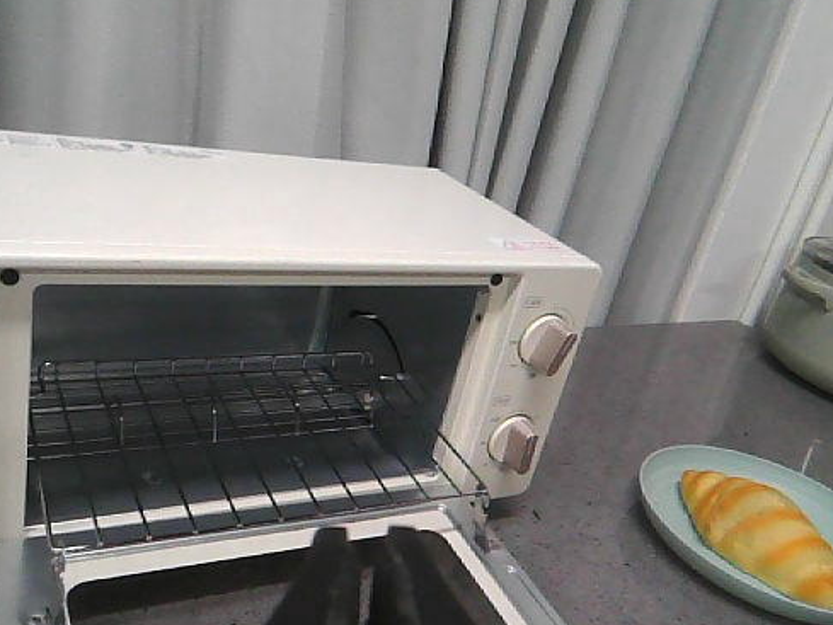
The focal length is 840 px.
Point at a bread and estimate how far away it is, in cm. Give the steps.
Location: (746, 518)
Endpoints: (751, 572), (794, 503)
Size in pixels = √((794 - 751)² + (572 - 503)²) = 81 px
Real size ≈ 6.0 cm
Distance = focal length · real size / size in pixels = 840 · 6.0 / 81 = 62.2 cm
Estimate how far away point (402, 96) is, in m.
0.777
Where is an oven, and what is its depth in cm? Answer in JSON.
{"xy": [217, 356], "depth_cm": 62.4}
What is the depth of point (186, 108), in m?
0.686
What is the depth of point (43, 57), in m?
0.619
